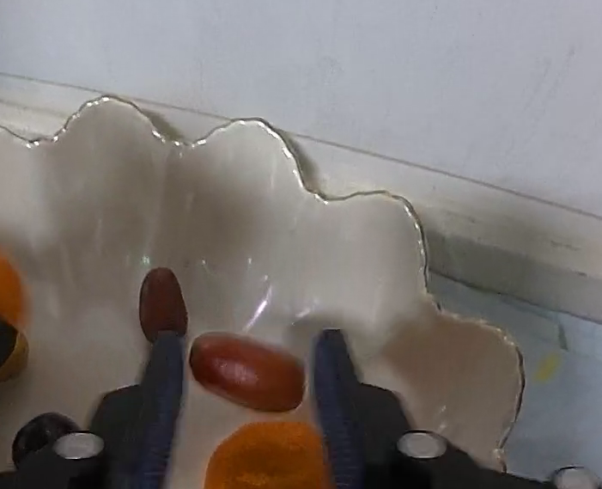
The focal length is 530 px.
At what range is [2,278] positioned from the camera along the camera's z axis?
0.544 ft

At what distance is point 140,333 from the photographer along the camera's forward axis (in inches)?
8.16

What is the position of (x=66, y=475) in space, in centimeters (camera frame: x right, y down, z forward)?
(-3.4, 3.6, 6.9)

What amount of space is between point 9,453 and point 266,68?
0.178m

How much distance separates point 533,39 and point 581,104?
0.032 metres

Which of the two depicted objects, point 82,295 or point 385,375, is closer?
point 385,375

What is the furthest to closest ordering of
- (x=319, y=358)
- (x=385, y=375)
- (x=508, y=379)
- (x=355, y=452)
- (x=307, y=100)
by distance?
(x=307, y=100)
(x=385, y=375)
(x=508, y=379)
(x=319, y=358)
(x=355, y=452)

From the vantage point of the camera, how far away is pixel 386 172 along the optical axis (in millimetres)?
213

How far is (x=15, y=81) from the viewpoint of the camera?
22.3cm

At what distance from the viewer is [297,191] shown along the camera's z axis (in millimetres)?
196

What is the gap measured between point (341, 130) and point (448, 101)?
0.147ft

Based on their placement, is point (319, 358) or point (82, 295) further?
point (82, 295)

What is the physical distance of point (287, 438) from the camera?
158 mm

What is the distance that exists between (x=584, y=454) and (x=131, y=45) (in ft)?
0.832

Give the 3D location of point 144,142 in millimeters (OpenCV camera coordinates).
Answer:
(-62, -40, 202)

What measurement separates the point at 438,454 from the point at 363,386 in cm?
2.5

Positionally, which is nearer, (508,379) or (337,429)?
(337,429)

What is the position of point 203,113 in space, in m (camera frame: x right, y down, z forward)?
(-0.041, -0.055, 0.215)

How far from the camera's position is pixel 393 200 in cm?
18.1

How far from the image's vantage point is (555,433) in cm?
19.7

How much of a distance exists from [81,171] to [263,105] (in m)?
0.079

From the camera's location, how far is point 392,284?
17.9cm

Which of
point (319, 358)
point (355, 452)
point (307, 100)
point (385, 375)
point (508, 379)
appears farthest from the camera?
point (307, 100)
